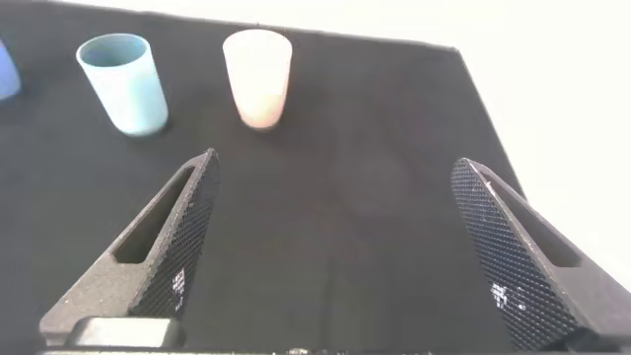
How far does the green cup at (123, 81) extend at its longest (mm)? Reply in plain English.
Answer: End to end, the green cup at (123, 81) spans about 118 millimeters.
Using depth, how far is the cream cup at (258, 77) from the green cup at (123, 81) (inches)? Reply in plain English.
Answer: Measured point to point, the cream cup at (258, 77) and the green cup at (123, 81) are 5.7 inches apart.
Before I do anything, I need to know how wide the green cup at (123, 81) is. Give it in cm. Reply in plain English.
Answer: The green cup at (123, 81) measures 6.9 centimeters across.
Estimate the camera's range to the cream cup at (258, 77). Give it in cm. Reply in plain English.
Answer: The cream cup at (258, 77) is at a depth of 36.2 centimeters.
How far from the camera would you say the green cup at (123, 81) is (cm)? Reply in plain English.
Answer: The estimated depth of the green cup at (123, 81) from the camera is 34.1 centimeters.
